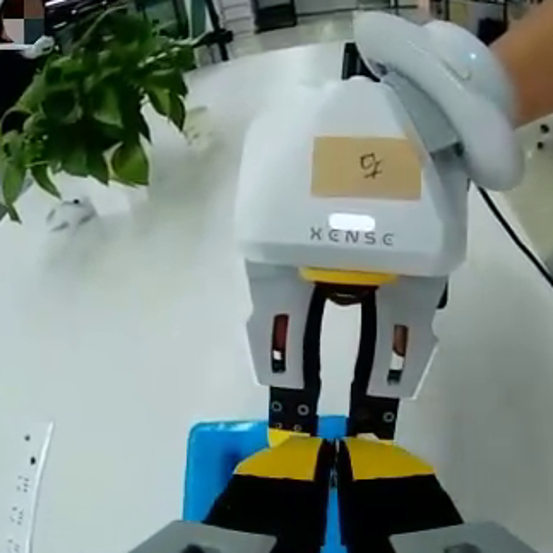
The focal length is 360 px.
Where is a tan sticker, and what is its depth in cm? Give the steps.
Position in the image: (351, 166)
Edge pixels: (312, 168), (420, 168)
Span in the image = 420 - 312 = 108 px
Physical span ≈ 2.6 cm
Depth = focal length * physical span / span in the image = 360 * 2.6 / 108 = 8.7 cm
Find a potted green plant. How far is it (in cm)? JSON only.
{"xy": [77, 124], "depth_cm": 38.4}
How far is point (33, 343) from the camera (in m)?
0.375
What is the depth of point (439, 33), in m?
0.077
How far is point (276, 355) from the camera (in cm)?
15.7
